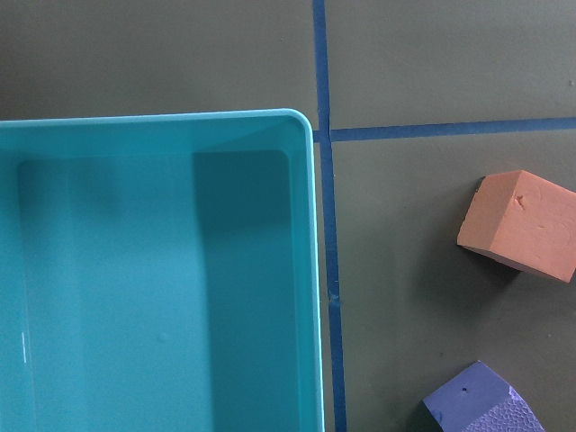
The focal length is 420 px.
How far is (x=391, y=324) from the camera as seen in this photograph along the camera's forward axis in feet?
1.163

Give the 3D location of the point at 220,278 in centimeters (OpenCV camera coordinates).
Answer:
(-5.6, 5.0, 34.8)

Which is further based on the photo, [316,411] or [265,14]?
[265,14]

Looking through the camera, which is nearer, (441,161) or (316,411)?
(316,411)

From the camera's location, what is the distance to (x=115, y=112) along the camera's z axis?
0.340m

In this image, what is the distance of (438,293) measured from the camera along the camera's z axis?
0.354 metres

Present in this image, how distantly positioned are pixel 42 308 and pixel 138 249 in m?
0.093

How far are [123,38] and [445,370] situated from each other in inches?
15.15

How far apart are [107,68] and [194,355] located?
24.5cm

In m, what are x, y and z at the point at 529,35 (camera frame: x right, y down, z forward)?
(0.200, -0.152, 0.346)

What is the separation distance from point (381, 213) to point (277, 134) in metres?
0.117

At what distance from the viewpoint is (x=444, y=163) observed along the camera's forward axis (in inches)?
13.75

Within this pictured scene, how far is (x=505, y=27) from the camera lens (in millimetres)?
345

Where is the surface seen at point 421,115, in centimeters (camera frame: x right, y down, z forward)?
(11.0, -8.5, 34.7)

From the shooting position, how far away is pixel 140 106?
0.341 metres

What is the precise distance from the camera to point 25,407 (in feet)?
1.129

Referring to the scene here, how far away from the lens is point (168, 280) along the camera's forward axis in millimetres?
346

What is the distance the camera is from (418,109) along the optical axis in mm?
347

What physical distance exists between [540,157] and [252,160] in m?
0.241

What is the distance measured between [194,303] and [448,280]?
0.214 m

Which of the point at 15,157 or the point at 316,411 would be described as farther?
the point at 15,157
